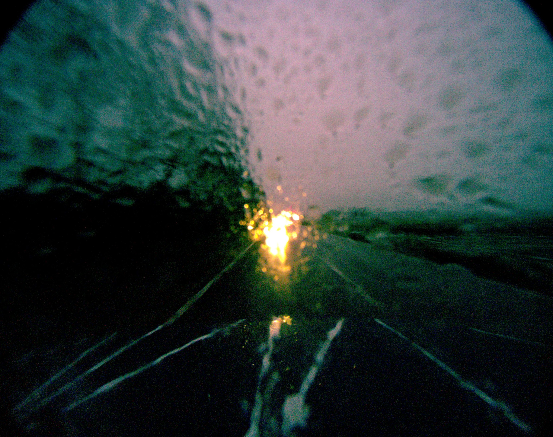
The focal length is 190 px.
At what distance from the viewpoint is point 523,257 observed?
12436 mm

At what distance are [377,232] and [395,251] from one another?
91.3ft

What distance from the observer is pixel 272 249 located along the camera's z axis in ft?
34.2

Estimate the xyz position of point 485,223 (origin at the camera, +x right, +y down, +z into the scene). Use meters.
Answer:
(59.12, 0.70, 55.14)

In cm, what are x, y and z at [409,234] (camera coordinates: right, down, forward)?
(2069, 221, 3056)

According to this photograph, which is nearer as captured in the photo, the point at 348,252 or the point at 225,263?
the point at 225,263

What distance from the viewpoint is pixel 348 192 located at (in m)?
2.36

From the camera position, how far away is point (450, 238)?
80.5 ft

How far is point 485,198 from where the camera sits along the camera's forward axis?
1696 mm

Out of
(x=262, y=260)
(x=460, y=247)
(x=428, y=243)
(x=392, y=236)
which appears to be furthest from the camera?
(x=392, y=236)

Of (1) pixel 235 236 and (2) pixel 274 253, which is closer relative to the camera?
(2) pixel 274 253

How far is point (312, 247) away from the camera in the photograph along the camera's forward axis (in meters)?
10.8

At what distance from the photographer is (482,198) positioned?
1687 millimetres

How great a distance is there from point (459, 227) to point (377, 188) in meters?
57.9

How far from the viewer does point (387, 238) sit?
25.6 meters

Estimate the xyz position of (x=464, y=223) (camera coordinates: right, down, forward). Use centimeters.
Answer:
(5373, 92, 5590)

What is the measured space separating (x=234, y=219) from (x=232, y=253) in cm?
2362

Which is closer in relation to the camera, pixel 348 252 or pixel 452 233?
pixel 348 252

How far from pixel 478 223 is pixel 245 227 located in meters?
63.5

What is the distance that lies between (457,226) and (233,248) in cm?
6082

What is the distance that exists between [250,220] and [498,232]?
4735 cm

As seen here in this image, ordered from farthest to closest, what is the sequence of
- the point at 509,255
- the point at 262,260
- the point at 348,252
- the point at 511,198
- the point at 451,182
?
the point at 509,255, the point at 348,252, the point at 262,260, the point at 451,182, the point at 511,198

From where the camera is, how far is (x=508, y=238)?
23066 millimetres
